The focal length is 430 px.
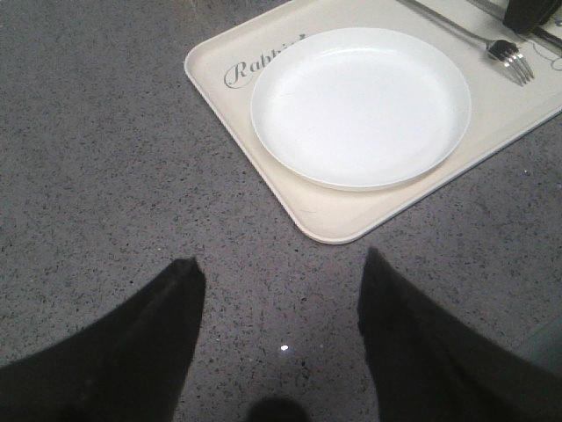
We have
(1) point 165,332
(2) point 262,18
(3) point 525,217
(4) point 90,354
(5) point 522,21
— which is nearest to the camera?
(4) point 90,354

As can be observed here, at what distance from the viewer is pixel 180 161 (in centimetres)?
37.8

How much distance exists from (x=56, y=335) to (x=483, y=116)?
1.215 ft

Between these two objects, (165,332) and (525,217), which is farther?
(525,217)

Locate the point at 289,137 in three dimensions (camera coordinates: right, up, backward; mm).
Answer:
(7, 47, -373)

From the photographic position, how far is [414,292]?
0.321 feet

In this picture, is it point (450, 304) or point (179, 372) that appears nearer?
point (179, 372)

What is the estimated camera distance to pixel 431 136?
1.172 feet

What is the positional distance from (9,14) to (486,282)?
0.603 meters

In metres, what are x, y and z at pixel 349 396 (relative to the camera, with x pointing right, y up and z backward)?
(0.041, -0.124, -0.263)

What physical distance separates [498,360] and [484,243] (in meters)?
0.256

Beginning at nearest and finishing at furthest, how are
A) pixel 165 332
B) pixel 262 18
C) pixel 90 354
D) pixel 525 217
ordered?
pixel 90 354 < pixel 165 332 < pixel 525 217 < pixel 262 18

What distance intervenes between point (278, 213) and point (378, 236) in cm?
7.8

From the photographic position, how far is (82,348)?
74 millimetres

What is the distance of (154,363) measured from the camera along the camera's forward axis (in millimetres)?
89

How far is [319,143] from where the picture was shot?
366mm

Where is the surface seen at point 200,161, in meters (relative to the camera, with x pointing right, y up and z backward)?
(-0.071, 0.026, -0.376)

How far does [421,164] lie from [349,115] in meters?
0.079

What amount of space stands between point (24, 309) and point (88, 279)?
49 mm

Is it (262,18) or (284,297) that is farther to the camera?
(262,18)

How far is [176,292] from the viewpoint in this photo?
10.3 cm

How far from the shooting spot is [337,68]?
414 mm

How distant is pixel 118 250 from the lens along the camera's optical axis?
1.103ft
